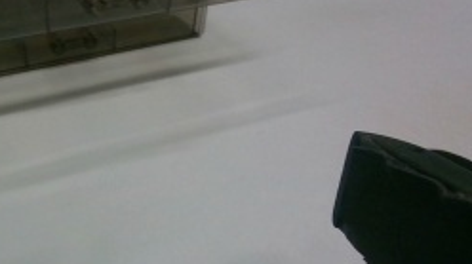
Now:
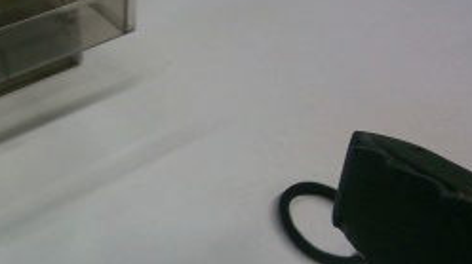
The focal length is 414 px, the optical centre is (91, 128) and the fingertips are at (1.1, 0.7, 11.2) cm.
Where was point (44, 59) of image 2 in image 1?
[196, 3]
